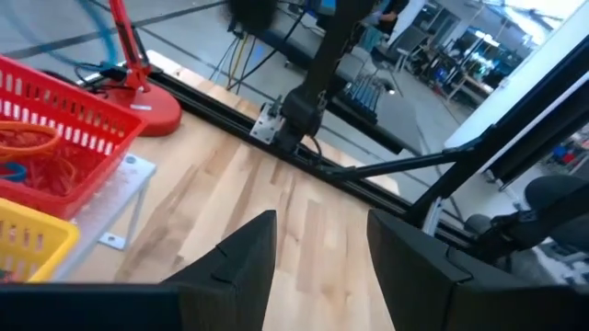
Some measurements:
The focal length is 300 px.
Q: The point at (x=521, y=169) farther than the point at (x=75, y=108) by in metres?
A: 3.592
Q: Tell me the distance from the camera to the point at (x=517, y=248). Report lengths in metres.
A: 0.730
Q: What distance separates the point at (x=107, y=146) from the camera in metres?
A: 0.270
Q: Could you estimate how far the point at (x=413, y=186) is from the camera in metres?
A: 2.789
